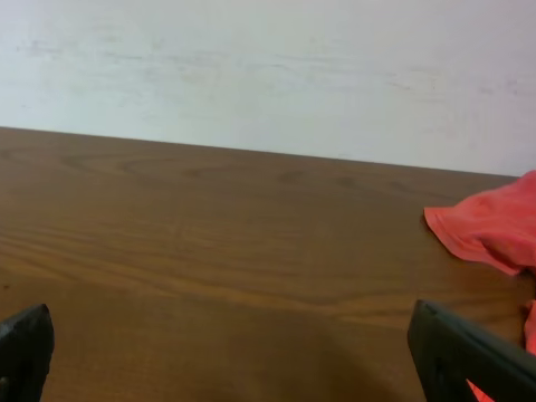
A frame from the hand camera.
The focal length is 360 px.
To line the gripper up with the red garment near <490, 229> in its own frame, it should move 28 centimeters right and 12 centimeters down.
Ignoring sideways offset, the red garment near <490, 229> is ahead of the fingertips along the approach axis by 27 centimeters.
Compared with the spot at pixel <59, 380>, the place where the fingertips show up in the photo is higher.
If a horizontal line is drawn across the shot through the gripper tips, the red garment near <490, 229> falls above it.
